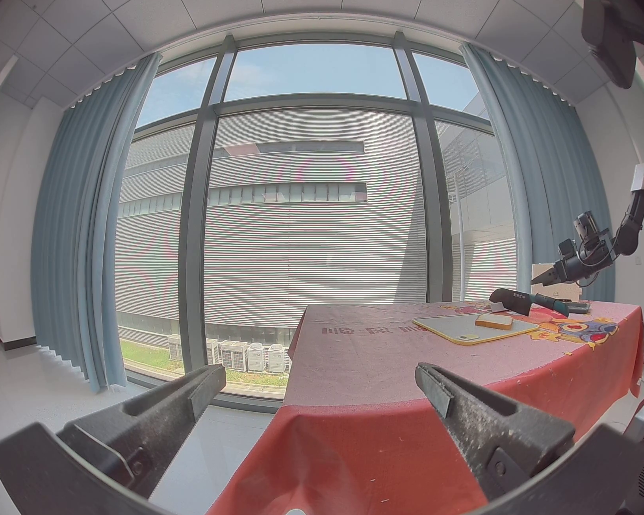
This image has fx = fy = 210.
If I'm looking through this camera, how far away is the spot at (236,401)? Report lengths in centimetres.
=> 100.0 cm.
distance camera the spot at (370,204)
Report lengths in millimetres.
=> 1212 mm.
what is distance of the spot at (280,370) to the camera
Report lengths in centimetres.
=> 115.3 cm.
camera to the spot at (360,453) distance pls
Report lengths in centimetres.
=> 13.2 cm.
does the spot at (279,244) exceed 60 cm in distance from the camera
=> Yes.
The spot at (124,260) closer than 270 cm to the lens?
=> Yes.
